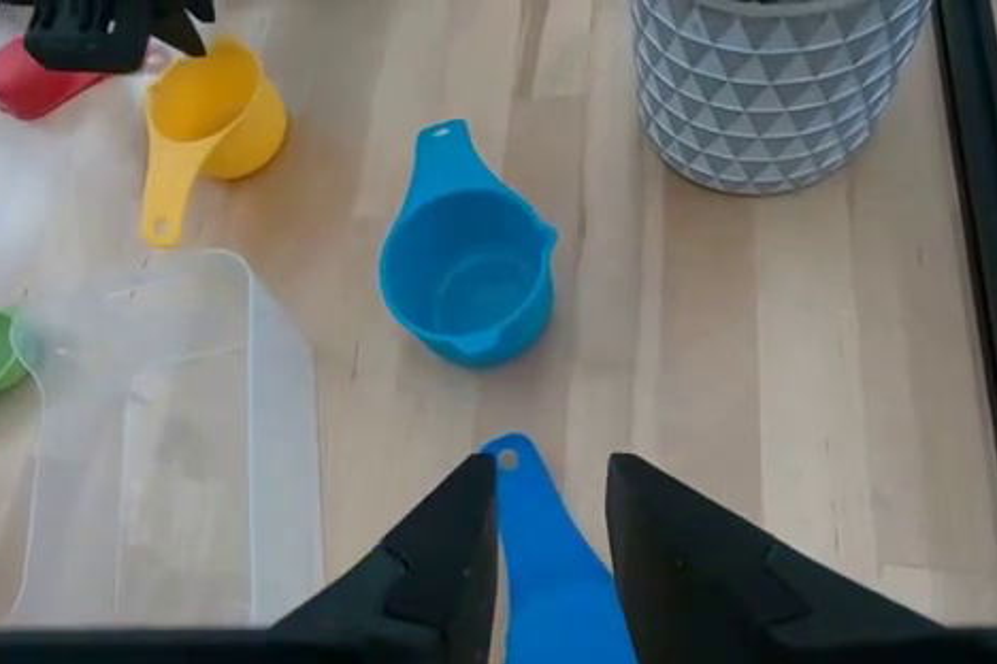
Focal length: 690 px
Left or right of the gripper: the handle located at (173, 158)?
Left
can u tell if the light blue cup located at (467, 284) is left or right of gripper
Left
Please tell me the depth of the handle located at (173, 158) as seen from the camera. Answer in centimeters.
About 41.3 cm
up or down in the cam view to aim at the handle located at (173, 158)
Up
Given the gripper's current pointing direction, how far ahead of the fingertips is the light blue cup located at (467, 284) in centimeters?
About 27.2 cm
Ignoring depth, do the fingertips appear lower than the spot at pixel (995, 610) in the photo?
No
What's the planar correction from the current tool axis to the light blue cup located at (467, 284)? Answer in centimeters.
Left 2.1 cm and down 2.6 cm
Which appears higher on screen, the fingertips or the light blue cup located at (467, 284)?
The light blue cup located at (467, 284)
